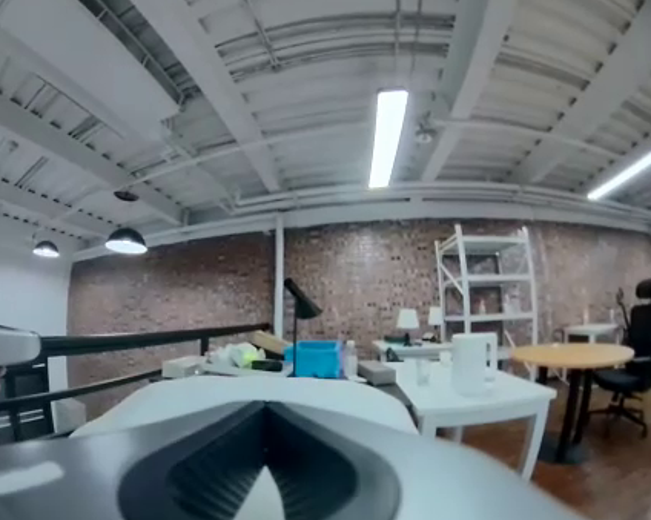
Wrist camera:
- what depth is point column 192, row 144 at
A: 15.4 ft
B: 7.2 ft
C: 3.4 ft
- B
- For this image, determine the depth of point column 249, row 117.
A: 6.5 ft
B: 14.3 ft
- A
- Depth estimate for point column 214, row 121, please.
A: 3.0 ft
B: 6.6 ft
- B
